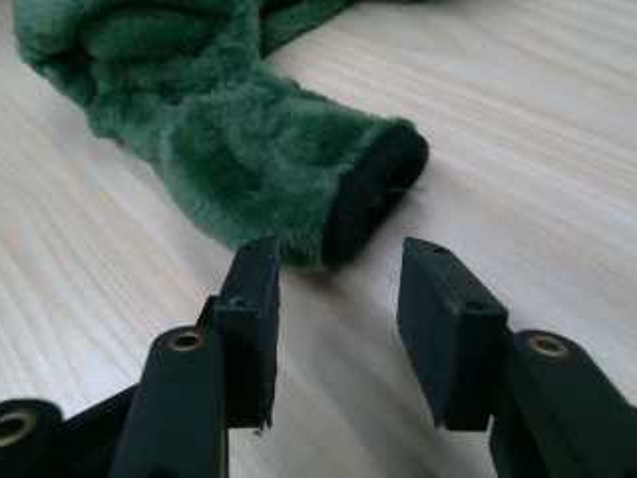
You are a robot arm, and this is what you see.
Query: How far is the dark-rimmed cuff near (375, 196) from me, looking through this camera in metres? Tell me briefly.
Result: The distance between the lens and the dark-rimmed cuff near (375, 196) is 0.110m.
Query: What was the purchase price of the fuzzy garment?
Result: The purchase price cannot be determined from this photograph.
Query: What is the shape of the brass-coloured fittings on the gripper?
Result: Circular rings
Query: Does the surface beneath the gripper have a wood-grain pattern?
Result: Yes, the surface displays a light wood-grain pattern.
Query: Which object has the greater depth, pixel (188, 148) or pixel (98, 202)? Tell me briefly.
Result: Of pixel (188, 148) and pixel (98, 202), the more distant from the viewpoint is pixel (98, 202).
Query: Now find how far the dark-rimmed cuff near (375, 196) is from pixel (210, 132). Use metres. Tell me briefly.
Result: The Euclidean distance from pixel (210, 132) to the dark-rimmed cuff near (375, 196) measures 0.064m.
